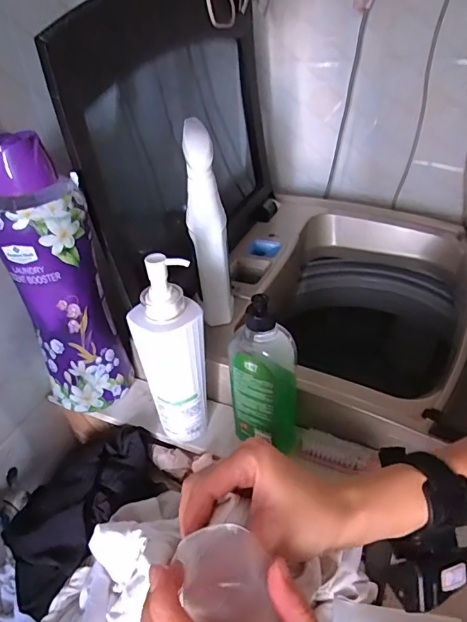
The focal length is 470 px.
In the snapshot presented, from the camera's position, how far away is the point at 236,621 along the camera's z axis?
0.24 metres

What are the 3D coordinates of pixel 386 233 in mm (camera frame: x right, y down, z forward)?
(301, -152, 939)

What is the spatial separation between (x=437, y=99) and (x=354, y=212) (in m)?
0.25

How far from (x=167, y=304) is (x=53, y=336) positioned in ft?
0.61

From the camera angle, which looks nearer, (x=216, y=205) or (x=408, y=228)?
(x=216, y=205)

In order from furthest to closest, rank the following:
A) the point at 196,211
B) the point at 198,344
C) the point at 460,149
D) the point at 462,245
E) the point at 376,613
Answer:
the point at 460,149 > the point at 462,245 > the point at 196,211 > the point at 198,344 > the point at 376,613

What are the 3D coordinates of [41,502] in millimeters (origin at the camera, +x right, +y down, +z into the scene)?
(-246, 246, 583)

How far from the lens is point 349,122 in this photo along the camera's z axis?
1026 mm

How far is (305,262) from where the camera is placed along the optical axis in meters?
1.00

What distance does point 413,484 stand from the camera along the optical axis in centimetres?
31.0

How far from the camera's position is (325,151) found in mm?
1129

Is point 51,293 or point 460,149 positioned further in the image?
point 460,149

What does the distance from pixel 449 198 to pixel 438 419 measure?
698mm

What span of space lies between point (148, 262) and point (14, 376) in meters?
0.30

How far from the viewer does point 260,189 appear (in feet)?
3.31

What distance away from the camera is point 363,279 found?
0.99 m

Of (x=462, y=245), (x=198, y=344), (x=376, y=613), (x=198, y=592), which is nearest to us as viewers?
(x=198, y=592)

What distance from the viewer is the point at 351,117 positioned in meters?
1.01

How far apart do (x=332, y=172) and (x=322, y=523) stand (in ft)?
3.11

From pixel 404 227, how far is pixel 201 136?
0.53 metres

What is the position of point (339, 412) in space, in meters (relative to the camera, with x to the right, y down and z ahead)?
(0.128, 0.123, 0.567)

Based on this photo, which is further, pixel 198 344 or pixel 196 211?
pixel 196 211

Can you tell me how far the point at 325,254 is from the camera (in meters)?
0.99
